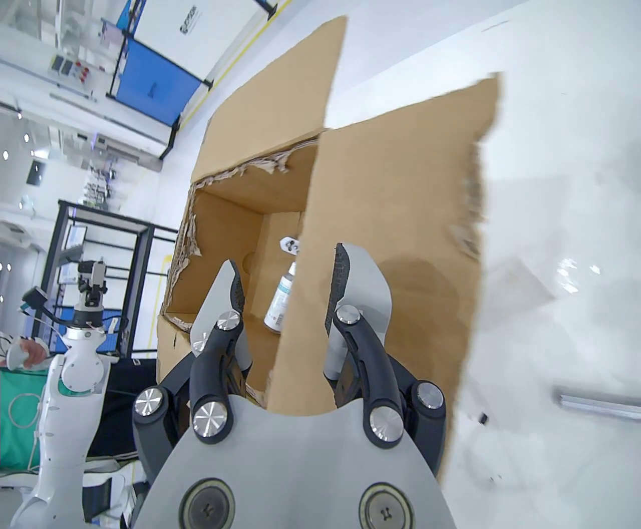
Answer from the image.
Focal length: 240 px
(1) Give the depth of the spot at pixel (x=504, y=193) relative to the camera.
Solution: 0.231 meters
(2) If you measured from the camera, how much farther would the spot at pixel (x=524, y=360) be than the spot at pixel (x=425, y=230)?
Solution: 0.076 meters
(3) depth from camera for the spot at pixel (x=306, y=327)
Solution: 0.174 meters
